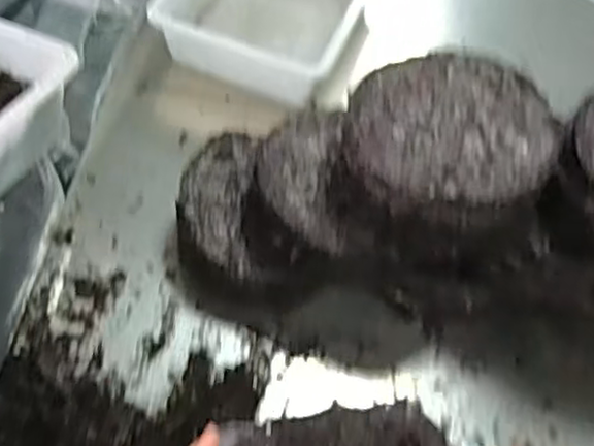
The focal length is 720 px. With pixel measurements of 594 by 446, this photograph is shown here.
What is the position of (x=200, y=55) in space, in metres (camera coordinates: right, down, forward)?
(-0.147, -0.256, 1.073)

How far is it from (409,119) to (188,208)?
10.88 inches

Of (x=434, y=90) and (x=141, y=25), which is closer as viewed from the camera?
(x=434, y=90)

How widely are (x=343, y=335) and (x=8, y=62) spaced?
1.670 ft

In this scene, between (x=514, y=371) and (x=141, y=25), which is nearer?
(x=514, y=371)

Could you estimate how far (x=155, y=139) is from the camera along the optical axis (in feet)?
3.323

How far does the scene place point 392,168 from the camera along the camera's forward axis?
716mm

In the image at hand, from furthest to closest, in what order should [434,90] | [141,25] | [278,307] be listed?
[141,25]
[278,307]
[434,90]

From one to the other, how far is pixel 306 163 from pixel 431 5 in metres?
0.611

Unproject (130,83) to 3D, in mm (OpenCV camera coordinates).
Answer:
(-256, -215, 1073)

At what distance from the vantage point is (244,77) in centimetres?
107.3

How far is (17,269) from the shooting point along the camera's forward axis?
2.607 ft

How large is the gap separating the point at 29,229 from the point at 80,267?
3.92 inches

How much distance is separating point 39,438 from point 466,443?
0.457 meters

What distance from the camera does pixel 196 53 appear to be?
42.09 inches

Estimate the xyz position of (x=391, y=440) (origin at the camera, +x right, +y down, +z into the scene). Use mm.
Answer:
(55, 133, 487)

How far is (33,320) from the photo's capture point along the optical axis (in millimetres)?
846

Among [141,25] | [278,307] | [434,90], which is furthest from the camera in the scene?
[141,25]

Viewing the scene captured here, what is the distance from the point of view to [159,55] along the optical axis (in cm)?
110.7

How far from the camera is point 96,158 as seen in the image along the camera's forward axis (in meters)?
0.983

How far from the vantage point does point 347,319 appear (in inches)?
35.72

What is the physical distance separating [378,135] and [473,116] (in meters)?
0.100
